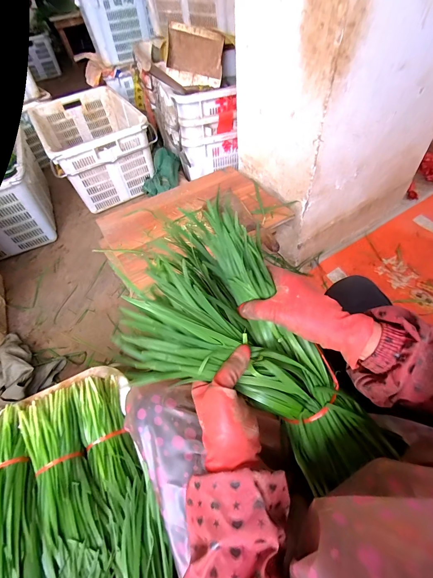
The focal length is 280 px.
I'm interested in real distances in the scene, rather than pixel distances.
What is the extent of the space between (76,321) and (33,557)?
0.787m

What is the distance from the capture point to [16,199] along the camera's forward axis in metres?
1.082

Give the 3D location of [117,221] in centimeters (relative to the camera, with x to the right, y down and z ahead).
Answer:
(-32.3, -22.3, 90.6)

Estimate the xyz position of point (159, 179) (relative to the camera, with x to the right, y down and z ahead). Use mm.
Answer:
(-232, -449, 1133)

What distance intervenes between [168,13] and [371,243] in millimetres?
1423

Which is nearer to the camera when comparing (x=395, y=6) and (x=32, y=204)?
(x=395, y=6)

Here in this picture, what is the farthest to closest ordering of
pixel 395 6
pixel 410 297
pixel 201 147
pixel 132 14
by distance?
pixel 132 14 > pixel 201 147 > pixel 410 297 > pixel 395 6

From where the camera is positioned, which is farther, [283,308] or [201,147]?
[201,147]

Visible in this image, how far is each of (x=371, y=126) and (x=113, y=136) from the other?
0.991 m

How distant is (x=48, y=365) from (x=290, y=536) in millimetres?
886

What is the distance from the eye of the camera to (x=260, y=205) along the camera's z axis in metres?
0.900

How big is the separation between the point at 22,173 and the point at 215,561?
4.307 ft

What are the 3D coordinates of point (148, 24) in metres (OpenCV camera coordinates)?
(-0.381, -1.482, 1.550)

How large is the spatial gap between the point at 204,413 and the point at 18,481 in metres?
0.345

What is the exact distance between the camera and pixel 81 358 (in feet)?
3.080

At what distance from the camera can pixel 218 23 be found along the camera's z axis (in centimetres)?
121.8

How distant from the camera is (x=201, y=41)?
3.729 ft

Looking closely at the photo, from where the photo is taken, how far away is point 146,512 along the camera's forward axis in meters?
0.396

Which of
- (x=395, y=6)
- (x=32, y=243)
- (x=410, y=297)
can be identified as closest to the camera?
(x=395, y=6)

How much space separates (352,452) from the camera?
33.0 centimetres

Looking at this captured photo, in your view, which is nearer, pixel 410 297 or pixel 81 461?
pixel 81 461

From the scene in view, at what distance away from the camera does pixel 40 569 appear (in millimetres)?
348

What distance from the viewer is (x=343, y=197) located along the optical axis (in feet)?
3.208
